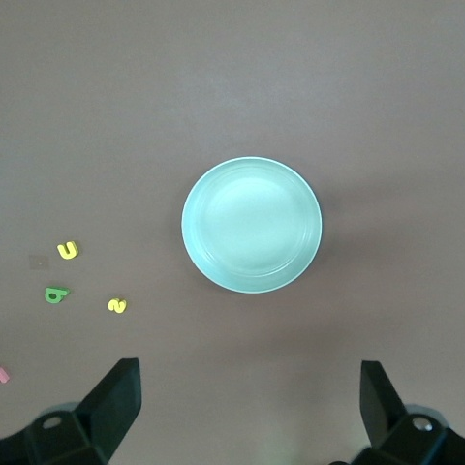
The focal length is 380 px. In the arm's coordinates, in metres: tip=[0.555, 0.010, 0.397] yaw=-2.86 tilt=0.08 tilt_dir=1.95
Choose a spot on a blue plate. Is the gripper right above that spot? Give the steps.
Blue plate: at (252, 218)
Going straight down, the gripper lands at: (266, 221)
Offset right in the image ≈ -0.022 m
Offset up in the image ≈ 0.004 m
Image right, in the arm's axes = (cos(yaw), sin(yaw)) = (cos(-2.86), sin(-2.86)) = (-0.961, -0.278)
Image up, in the arm's axes = (-sin(yaw), cos(yaw)) = (0.278, -0.961)
Move = offset right · image right + offset up · image up = -0.022 · (-0.961, -0.278) + 0.004 · (0.278, -0.961) = (0.022, 0.002) m
Target = tip + move = (0.555, 0.010) + (0.022, 0.002) = (0.577, 0.012) m
Length of the move = √(0.022² + 0.002²) = 0.022 m
Lined up (within 0.02 m)? 0.022 ≥ 0.02, so no
